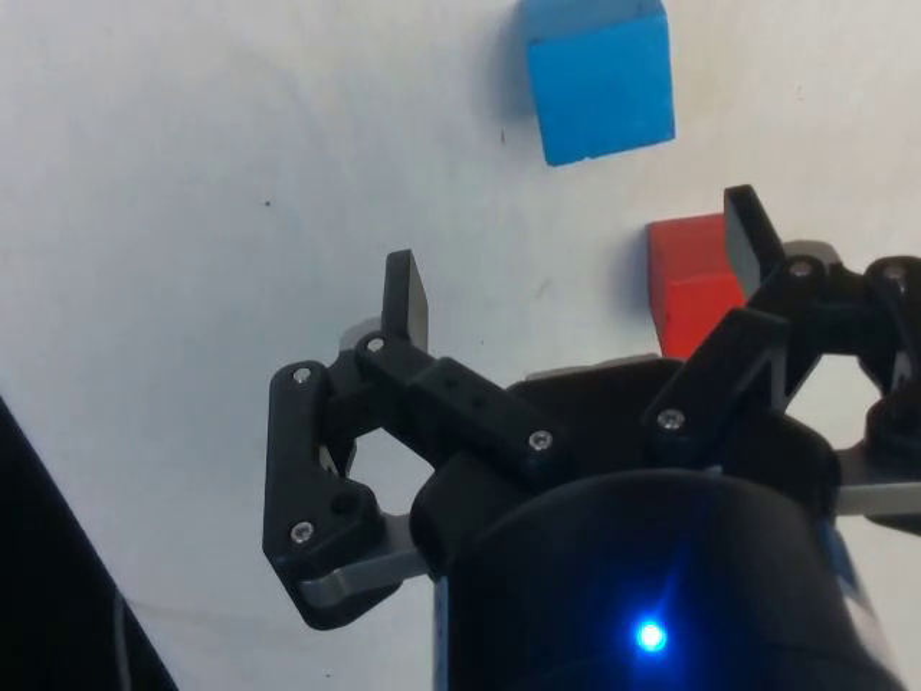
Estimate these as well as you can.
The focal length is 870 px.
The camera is 0.36 m above the work surface.
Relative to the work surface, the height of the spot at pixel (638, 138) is 0.05 m.
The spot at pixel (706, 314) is 0.05 m above the work surface.
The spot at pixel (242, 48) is 0.00 m above the work surface.
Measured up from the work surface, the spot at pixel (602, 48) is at 0.05 m.
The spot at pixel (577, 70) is 0.05 m above the work surface.
